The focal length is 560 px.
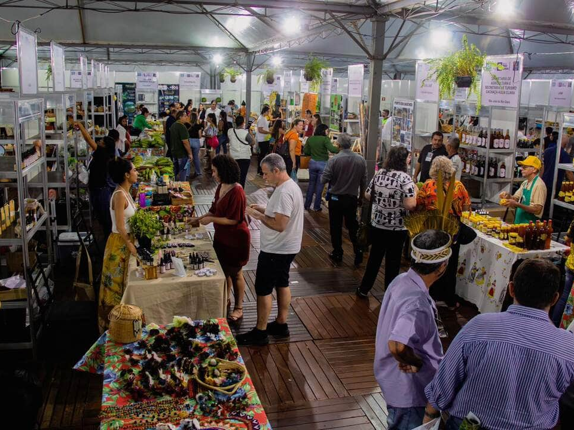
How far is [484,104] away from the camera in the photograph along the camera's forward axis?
754 cm

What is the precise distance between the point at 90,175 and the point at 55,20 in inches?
352

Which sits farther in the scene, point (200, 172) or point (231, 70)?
point (231, 70)

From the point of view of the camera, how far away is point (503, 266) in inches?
200

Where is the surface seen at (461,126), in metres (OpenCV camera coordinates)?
(2.76, -1.40, 8.81)

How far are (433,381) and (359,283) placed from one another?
13.0ft

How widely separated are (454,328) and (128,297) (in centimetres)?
297

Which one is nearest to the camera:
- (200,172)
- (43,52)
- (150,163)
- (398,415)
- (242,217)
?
(398,415)

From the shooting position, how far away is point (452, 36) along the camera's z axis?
1495 cm

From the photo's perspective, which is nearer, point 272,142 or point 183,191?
point 183,191

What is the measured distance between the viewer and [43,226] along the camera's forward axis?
7.19 meters

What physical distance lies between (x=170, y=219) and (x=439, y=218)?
110 inches

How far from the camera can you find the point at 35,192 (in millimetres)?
7562

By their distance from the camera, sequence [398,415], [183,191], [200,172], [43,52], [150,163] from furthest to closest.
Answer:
1. [43,52]
2. [200,172]
3. [150,163]
4. [183,191]
5. [398,415]

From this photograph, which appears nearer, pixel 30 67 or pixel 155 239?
pixel 155 239

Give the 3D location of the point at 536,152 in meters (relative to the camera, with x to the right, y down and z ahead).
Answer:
(4.06, -1.02, 9.03)

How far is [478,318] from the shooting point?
2195 millimetres

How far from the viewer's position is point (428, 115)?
30.1 ft

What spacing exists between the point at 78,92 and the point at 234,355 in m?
7.26

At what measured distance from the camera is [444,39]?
15.2 meters

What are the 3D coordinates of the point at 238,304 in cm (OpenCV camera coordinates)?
(-44, 83, 513)

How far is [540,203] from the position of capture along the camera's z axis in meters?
5.59

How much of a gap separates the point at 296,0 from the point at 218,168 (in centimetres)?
525
